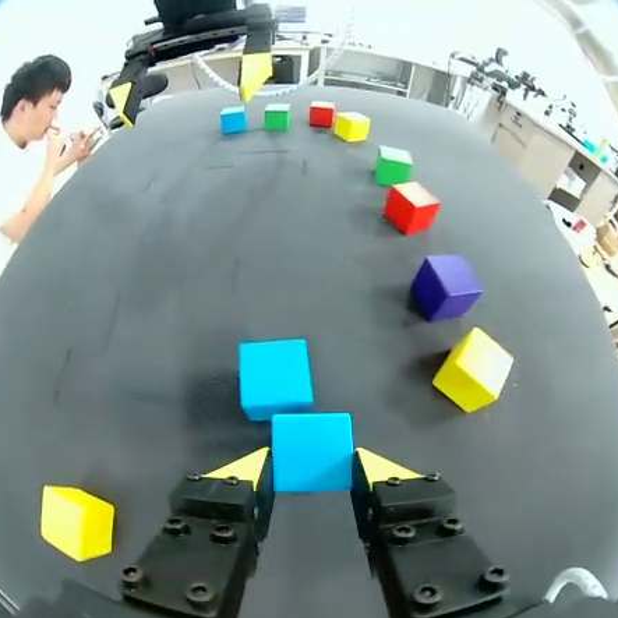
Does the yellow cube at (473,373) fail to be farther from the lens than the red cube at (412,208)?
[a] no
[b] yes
b
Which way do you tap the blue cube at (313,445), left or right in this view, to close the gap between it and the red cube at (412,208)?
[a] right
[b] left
a
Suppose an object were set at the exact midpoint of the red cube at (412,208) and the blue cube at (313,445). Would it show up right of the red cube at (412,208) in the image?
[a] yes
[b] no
b
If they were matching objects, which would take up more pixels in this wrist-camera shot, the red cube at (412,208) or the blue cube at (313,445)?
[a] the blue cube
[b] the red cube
a
